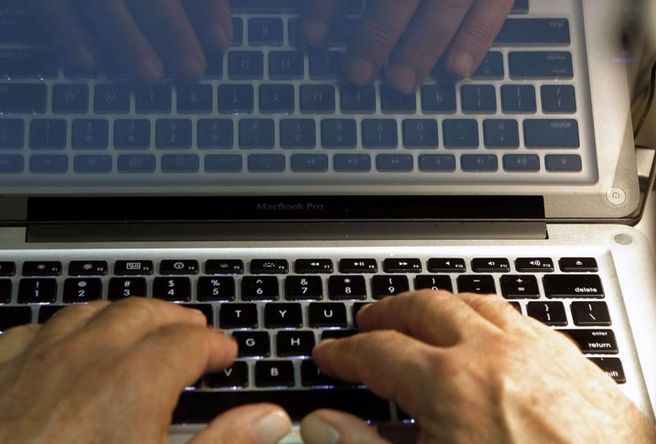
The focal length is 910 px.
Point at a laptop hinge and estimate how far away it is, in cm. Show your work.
Location: (289, 232)
Edges: (27, 232), (544, 232)
Apparent span = 544 - 27 = 517 px
True span ~ 23.4 cm
Depth = focal length * true span / apparent span = 910 * 23.4 / 517 = 41.2 cm
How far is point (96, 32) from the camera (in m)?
0.405
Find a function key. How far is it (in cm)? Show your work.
Location: (447, 265)
Edges: (428, 265), (466, 265)
Apparent span = 466 - 428 = 38 px
True span ~ 1.7 cm
Depth = focal length * true span / apparent span = 910 * 1.7 / 38 = 40.7 cm
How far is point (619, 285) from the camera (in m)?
0.400
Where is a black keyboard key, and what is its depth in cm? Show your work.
Location: (283, 398)
Edges: (180, 401), (386, 401)
Apparent span = 386 - 180 = 206 px
True span ~ 8.2 cm
Depth = focal length * true span / apparent span = 910 * 8.2 / 206 = 36.2 cm
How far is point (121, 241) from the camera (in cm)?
40.8
